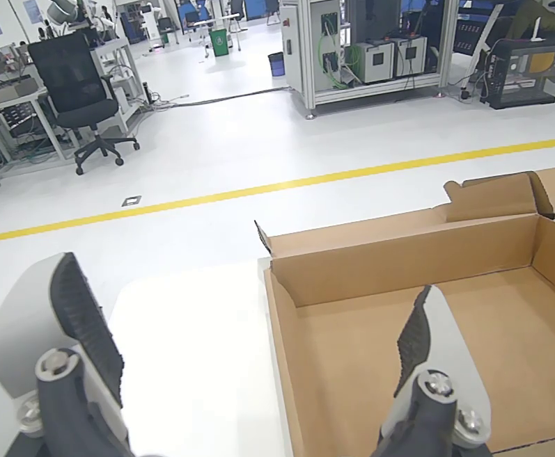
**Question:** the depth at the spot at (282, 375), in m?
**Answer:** Close to 0.25 metres.

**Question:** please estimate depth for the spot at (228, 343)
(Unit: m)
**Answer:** It's about 0.37 metres away.

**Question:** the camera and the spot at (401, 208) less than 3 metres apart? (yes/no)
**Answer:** Yes

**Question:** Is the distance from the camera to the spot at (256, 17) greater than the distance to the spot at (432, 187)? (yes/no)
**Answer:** Yes

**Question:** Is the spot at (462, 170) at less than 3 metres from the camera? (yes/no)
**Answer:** Yes

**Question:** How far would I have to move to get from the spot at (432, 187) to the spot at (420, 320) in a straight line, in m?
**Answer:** About 2.00 metres, straight-line.

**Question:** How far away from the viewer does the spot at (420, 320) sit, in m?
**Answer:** 0.10 metres from the camera.

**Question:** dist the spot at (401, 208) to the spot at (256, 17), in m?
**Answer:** Around 6.02 metres, point to point.

